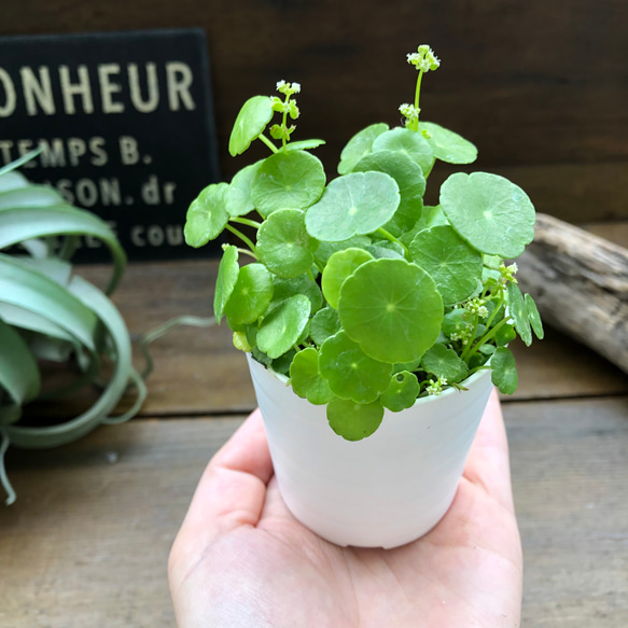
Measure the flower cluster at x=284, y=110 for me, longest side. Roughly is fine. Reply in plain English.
Taking its longest dimension, the flower cluster at x=284, y=110 measures about 17 mm.

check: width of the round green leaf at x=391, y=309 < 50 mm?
yes

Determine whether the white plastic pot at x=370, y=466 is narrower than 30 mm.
no

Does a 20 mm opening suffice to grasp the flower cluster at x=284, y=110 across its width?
yes

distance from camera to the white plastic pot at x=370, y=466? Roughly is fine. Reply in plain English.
The distance from the camera to the white plastic pot at x=370, y=466 is 305 mm.

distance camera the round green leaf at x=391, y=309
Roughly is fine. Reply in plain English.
From the look of it, the round green leaf at x=391, y=309 is 255 mm from the camera.

